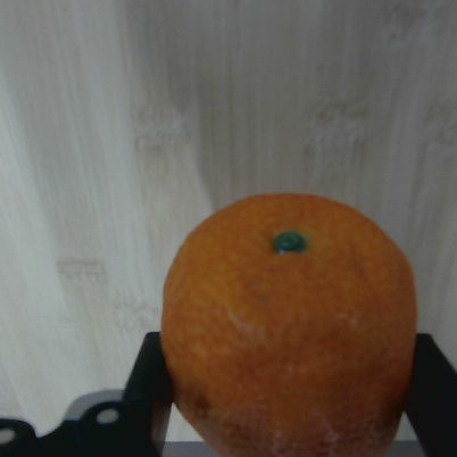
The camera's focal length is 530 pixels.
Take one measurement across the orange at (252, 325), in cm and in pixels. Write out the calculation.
Real size ~ 6.5 cm
Endpoints: (161, 325), (415, 325)
Size in pixels = 415 - 161 = 254 px
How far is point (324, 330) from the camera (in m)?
0.121
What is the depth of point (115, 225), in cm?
19.0
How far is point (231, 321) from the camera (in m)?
0.124
